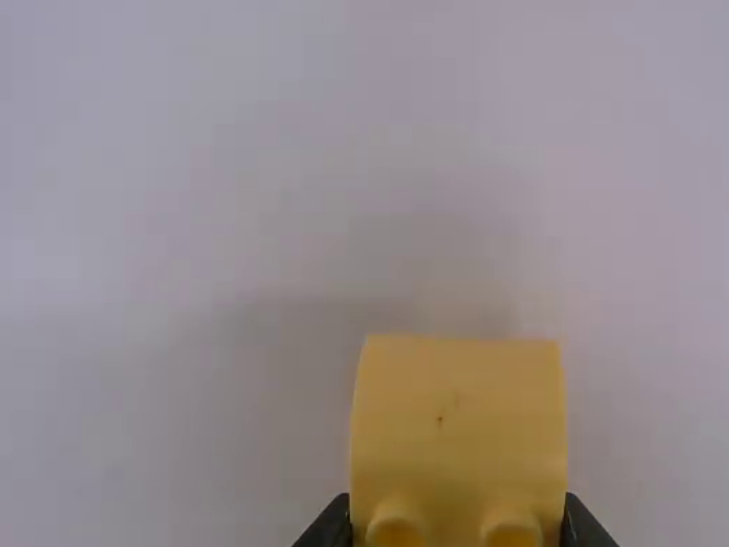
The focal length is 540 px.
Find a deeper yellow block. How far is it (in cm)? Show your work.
Location: (457, 419)
Endpoints: (350, 494), (564, 498)
Span in pixels = sqrt((564 - 350)^2 + (498 - 494)^2) = 214 px
Physical span ≈ 3.2 cm
Depth = focal length * physical span / span in pixels = 540 * 3.2 / 214 = 8.1 cm
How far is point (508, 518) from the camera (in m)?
0.08
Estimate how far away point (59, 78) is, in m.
0.11
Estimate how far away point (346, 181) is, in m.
0.11
